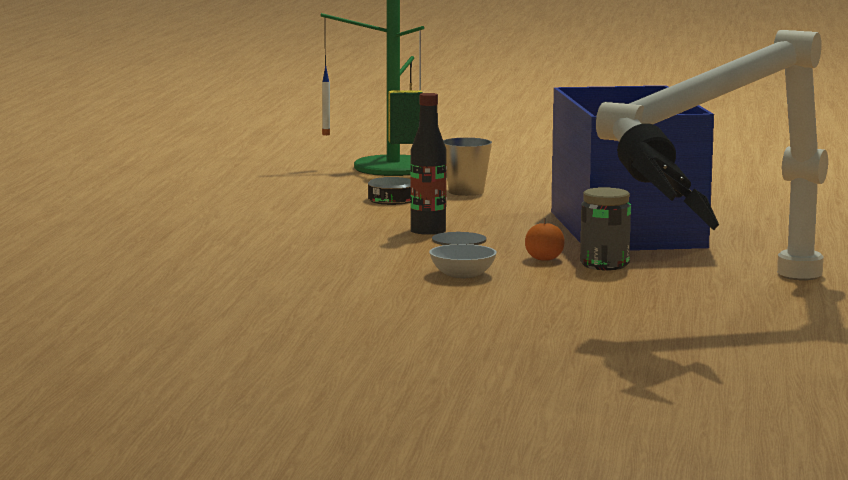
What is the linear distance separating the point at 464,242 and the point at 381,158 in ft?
2.243

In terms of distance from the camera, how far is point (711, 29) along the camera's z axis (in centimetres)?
601.5

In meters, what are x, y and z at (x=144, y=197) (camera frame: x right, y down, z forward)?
(-0.503, -0.077, 3.661)

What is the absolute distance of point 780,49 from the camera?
9.689 ft

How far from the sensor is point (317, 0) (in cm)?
670.5

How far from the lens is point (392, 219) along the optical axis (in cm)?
349.4

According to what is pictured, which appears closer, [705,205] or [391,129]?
[705,205]

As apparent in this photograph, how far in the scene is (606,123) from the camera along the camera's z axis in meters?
2.856

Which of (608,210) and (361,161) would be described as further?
(361,161)

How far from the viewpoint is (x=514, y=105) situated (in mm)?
4663

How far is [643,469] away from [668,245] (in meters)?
1.064

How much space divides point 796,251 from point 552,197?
0.571 metres

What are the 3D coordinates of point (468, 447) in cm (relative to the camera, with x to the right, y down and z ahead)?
(5.1, 23.8, 233.1)

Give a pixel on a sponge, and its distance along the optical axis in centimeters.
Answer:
(403, 116), 380.8 centimeters

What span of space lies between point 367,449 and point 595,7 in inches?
172.44

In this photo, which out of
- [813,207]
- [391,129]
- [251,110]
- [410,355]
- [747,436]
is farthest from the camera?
[251,110]

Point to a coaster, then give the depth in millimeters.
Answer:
(459, 238), 3338 millimeters

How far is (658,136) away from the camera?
276.5 cm

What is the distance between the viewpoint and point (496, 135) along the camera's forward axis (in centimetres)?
428.7
